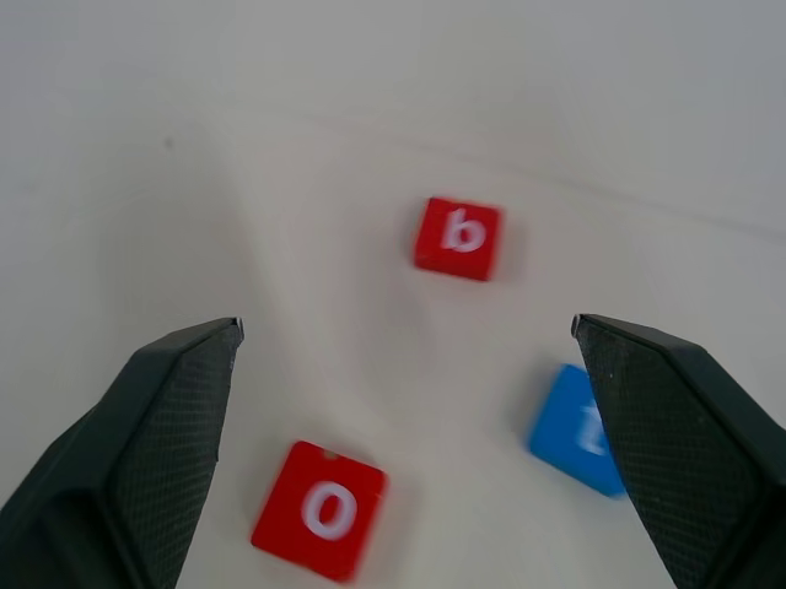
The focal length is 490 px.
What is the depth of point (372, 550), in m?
0.135
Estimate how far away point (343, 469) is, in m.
0.140
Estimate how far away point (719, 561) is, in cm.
6.2
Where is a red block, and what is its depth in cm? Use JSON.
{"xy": [315, 522], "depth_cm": 13.2}
